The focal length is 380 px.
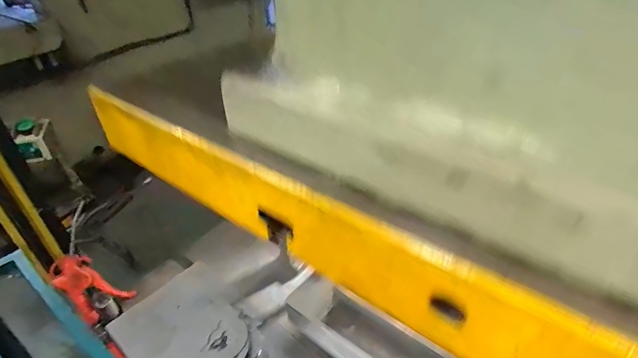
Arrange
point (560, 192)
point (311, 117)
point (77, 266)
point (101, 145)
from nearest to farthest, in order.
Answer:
point (560, 192) < point (311, 117) < point (77, 266) < point (101, 145)

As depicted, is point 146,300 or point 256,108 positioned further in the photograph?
point 146,300

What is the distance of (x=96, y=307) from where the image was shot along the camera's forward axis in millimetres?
687

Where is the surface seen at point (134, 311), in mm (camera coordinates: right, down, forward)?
(-342, 247, 707)

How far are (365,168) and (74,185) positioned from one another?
8.169ft

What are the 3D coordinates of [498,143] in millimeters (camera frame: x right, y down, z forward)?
(96, -19, 204)

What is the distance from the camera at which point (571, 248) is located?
19.5 cm

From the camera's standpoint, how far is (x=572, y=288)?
0.200m

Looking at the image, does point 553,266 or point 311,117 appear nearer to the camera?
point 553,266

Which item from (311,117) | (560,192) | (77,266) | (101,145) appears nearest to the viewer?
(560,192)

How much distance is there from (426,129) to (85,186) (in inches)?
102.60

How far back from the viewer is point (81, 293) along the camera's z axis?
674mm

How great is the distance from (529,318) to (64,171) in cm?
238.3

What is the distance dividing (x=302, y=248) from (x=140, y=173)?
2.601 m

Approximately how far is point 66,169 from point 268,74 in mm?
2171

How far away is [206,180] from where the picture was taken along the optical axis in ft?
1.170

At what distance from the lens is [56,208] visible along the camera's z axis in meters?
2.265

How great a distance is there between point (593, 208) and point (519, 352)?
0.089 metres

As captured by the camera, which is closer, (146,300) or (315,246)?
(315,246)

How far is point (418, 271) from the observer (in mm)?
237

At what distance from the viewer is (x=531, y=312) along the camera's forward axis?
0.200 metres

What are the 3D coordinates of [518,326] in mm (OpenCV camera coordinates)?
(108, 80, 207)

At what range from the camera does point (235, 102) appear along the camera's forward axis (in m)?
0.327
